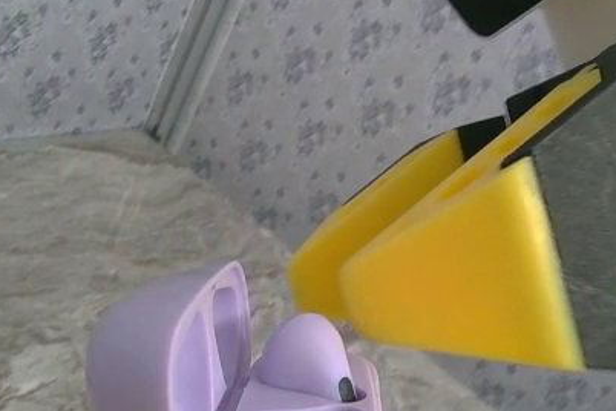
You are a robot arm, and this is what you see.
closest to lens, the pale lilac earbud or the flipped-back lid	flipped-back lid
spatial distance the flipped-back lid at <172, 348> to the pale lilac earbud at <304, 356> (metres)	0.03
